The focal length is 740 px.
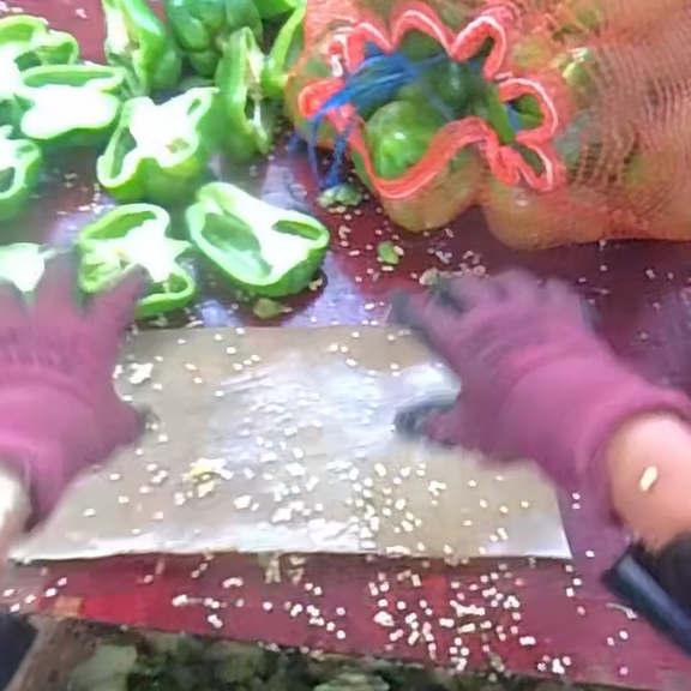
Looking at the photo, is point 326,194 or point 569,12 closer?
point 569,12

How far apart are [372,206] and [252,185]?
0.111m

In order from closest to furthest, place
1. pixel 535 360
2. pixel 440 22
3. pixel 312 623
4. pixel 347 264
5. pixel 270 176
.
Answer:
pixel 535 360 < pixel 312 623 < pixel 440 22 < pixel 347 264 < pixel 270 176

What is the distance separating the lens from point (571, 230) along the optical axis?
578mm

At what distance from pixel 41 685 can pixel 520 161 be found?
49.5 centimetres

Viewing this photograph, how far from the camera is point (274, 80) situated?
66.8 cm

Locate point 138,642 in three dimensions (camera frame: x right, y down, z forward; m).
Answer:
(-0.162, 0.232, 0.576)

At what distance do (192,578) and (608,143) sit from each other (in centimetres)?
39.0

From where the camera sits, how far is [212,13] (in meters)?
0.680

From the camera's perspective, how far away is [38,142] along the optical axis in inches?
24.10

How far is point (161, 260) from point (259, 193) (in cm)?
14.6

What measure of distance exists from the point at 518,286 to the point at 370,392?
0.155 m

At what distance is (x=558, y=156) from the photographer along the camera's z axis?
0.490m

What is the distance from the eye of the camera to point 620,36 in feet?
1.519

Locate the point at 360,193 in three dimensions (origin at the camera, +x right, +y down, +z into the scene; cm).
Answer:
(1.3, -13.4, 65.2)

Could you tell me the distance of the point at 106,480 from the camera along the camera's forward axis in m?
0.493

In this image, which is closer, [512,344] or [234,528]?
[512,344]

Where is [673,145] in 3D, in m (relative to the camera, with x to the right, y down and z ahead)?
(0.212, -0.129, 0.475)

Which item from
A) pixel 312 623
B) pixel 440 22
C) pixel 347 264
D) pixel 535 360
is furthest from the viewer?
pixel 347 264

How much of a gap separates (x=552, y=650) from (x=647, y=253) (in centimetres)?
34.1

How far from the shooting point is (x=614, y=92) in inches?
18.56

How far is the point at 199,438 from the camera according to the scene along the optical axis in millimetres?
516

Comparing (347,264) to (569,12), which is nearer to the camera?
(569,12)
